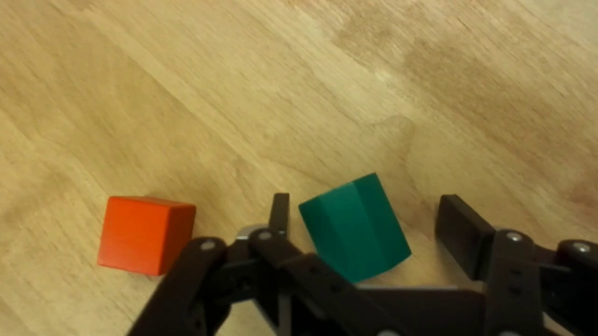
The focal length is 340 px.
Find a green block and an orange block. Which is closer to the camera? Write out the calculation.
Green block: at (355, 229), depth ≈ 13.7 cm
Orange block: at (144, 235), depth ≈ 16.0 cm
Depths: 13.7 < 16.0
Answer: green block
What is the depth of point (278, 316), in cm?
10.5
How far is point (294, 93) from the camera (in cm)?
18.4
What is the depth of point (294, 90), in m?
0.184
